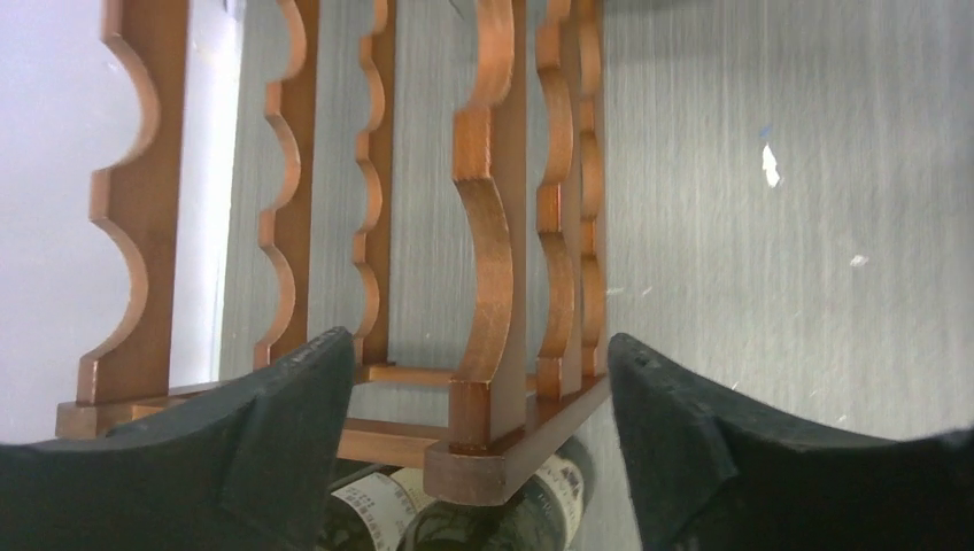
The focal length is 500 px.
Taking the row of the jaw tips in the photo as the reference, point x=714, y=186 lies above it.
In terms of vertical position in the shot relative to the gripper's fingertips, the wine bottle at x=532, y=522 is further down.
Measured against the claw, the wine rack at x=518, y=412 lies right.
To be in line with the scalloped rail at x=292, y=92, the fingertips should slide 5.5 in to the left.
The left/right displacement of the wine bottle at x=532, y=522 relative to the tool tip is 1.0 in to the right.
